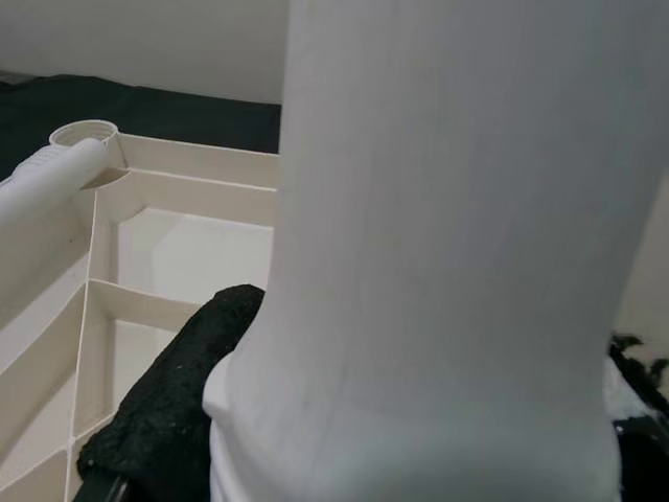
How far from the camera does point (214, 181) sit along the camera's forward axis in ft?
1.077

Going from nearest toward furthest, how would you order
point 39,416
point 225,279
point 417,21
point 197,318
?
1. point 417,21
2. point 197,318
3. point 39,416
4. point 225,279

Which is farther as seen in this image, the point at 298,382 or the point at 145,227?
the point at 145,227

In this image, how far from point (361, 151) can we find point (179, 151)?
32.5 cm

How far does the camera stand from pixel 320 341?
6.7cm

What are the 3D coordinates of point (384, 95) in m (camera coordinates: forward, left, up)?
(0.057, -0.006, 0.020)

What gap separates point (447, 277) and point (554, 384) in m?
0.025

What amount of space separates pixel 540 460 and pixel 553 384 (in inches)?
0.45

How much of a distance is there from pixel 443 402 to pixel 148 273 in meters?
0.259

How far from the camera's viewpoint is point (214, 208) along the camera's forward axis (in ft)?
1.083

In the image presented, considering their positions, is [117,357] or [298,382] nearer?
[298,382]

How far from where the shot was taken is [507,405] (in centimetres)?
6.3

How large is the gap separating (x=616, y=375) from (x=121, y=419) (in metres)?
0.077

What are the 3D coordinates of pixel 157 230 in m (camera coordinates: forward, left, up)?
(0.315, 0.137, 0.014)

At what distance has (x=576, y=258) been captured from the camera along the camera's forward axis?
62mm

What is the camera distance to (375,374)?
2.50 inches

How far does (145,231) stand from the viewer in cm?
31.2

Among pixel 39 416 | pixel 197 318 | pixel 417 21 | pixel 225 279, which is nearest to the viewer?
pixel 417 21

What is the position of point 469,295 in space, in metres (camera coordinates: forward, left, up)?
(0.062, -0.019, -0.007)

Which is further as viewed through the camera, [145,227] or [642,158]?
[145,227]

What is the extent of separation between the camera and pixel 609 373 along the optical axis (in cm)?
6.8

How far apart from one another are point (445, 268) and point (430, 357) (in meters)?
0.014

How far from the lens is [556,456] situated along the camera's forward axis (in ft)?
0.204
